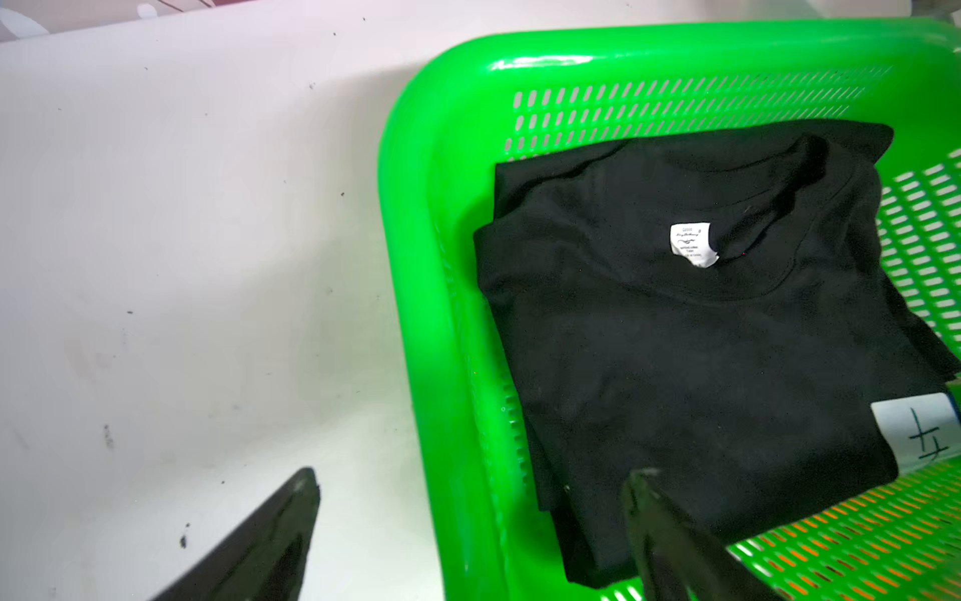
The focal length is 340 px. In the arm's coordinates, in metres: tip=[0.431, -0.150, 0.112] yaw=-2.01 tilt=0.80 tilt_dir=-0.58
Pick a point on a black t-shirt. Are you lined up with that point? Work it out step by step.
Black t-shirt: pixel (715, 374)
Spot straight below the gripper: (474, 482)
Gap right in the image ≈ 0.147 m
Gap up in the image ≈ 0.038 m
Image right, in the arm's axes = (cos(yaw), sin(yaw)) = (cos(-2.01), sin(-2.01)) = (-0.425, -0.905)
Image up, in the arm's axes = (-sin(yaw), cos(yaw)) = (0.905, -0.425)
Move = gap right * image right + gap up * image up = 0.147 * (-0.425, -0.905) + 0.038 * (0.905, -0.425) = (-0.028, -0.149) m
Goal = tip + move = (0.431, -0.150) + (-0.028, -0.149) = (0.403, -0.299) m
Length of the move = sqrt((-0.028)^2 + (-0.149)^2) = 0.152 m
Lined up (within 0.02 m)? 0.152 >= 0.02, so no
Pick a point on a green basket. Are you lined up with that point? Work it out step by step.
Green basket: pixel (518, 94)
Spot straight below the gripper: (474, 482)
Gap right in the image ≈ 0.021 m
Gap up in the image ≈ 0.148 m
Image right, in the arm's axes = (cos(yaw), sin(yaw)) = (cos(-2.01), sin(-2.01)) = (-0.425, -0.905)
Image up, in the arm's axes = (-sin(yaw), cos(yaw)) = (0.905, -0.425)
Move = gap right * image right + gap up * image up = 0.021 * (-0.425, -0.905) + 0.148 * (0.905, -0.425) = (0.125, -0.082) m
Goal = tip + move = (0.431, -0.150) + (0.125, -0.082) = (0.556, -0.232) m
Length of the move = sqrt(0.125^2 + (-0.082)^2) = 0.149 m
Lined up (within 0.02 m)? 0.149 >= 0.02, so no
